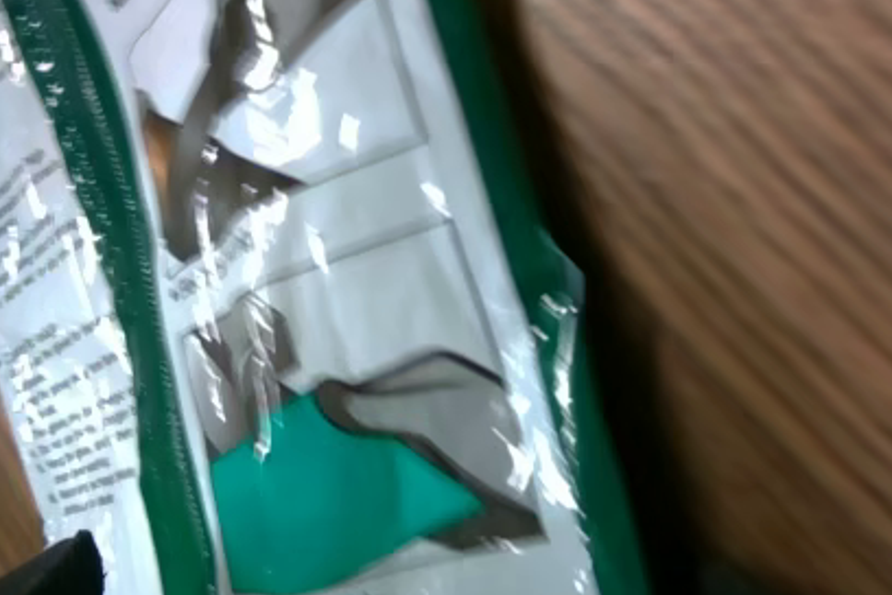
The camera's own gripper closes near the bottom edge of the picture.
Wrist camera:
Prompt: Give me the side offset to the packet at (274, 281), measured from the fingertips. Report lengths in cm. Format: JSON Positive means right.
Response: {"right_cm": -1.5}

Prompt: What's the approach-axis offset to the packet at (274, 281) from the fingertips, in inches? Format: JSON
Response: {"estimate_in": 0.7}

